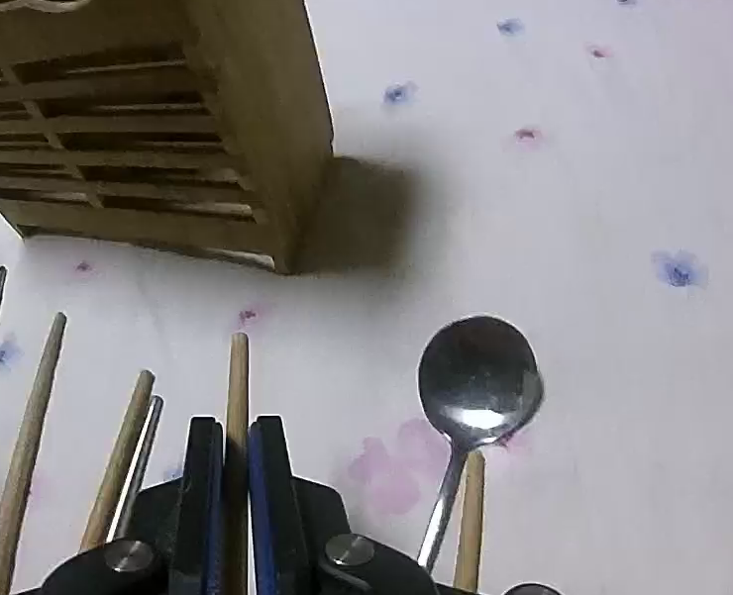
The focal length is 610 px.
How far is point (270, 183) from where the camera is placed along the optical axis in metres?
0.188

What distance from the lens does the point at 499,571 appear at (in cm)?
14.9

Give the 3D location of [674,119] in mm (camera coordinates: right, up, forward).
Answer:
(133, 71, 227)

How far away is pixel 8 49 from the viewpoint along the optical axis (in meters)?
0.149

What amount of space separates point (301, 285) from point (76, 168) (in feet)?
0.297

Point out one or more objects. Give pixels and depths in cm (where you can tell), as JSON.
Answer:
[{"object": "wooden chopstick", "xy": [238, 381]}, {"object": "spoon", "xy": [478, 391], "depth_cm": 16.9}]

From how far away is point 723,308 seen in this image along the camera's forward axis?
0.587ft

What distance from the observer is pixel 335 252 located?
0.217m

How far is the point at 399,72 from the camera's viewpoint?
0.887 feet

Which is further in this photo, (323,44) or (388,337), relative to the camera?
(323,44)

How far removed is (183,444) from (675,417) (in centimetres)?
15.1

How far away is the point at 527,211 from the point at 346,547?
16.1 cm

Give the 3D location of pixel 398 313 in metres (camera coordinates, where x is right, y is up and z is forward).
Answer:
(0.011, -0.005, 0.199)

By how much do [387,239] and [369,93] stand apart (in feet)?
0.279

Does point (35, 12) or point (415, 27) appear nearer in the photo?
point (35, 12)

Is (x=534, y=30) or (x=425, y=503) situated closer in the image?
(x=425, y=503)

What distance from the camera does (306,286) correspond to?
8.27 inches

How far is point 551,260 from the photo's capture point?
7.90 inches
